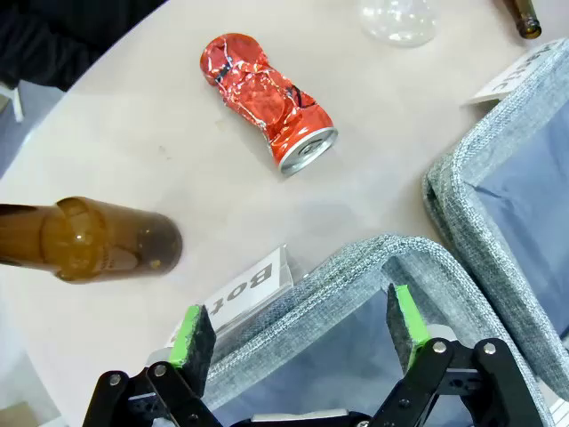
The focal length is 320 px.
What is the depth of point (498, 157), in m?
0.22
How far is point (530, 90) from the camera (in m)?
0.16
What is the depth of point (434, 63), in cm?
24.5
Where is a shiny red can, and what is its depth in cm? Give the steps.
Location: (267, 99)
Opposite edges: (243, 117), (289, 79)
Size in the image = sqrt((289 - 243)^2 + (117 - 79)^2) = 60 px
True size: about 4.4 cm
Distance = focal length * true size / size in the image = 320 * 4.4 / 60 = 23.5 cm
